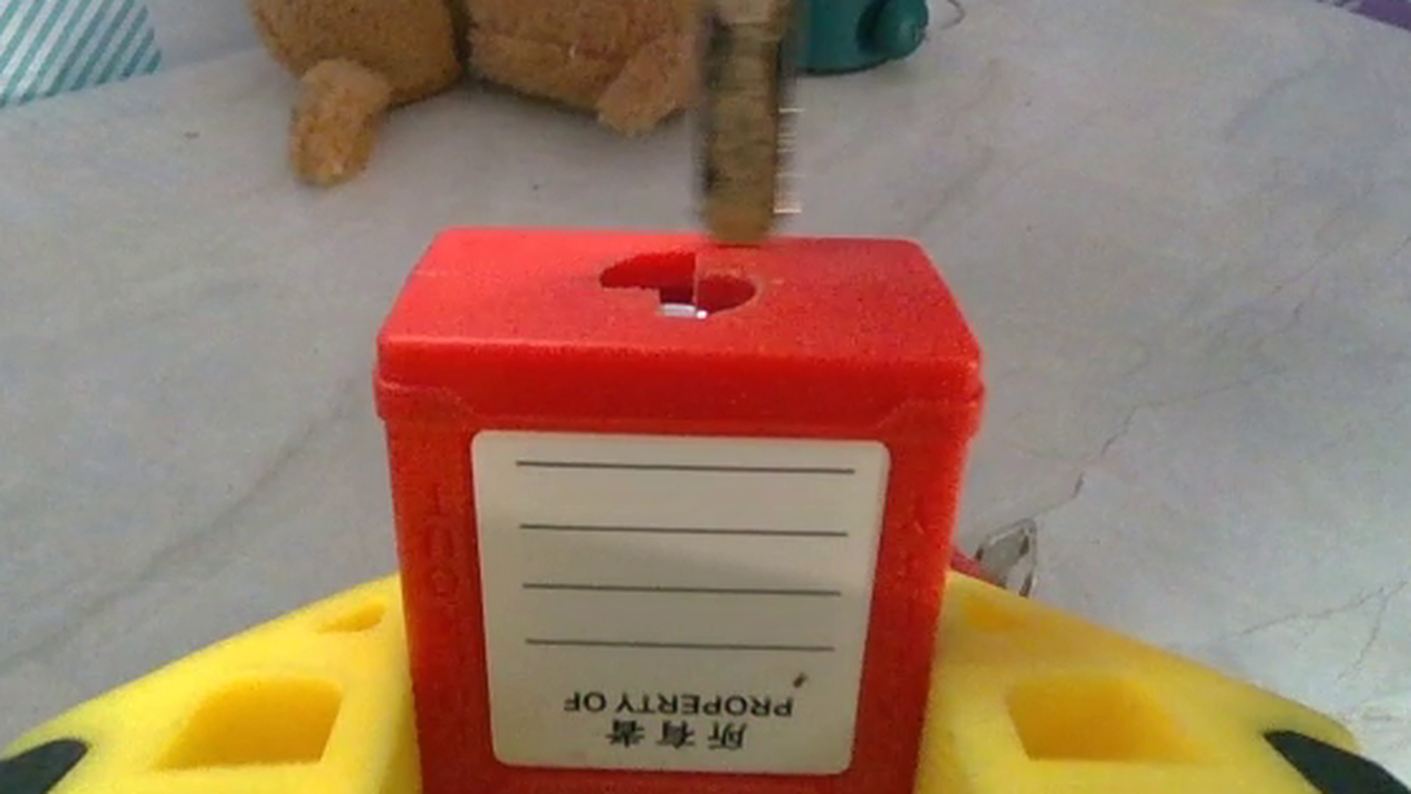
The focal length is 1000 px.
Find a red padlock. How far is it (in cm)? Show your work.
Position in the image: (678, 456)
Endpoints: (398, 536), (949, 551)
Span in the image = sqrt((949 - 398)^2 + (551 - 536)^2) = 551 px
Real span: about 3.6 cm
Depth = focal length * real span / span in the image = 1000 * 3.6 / 551 = 6.5 cm
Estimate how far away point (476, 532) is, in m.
0.07
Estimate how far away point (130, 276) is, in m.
0.40
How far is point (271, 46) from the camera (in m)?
0.47
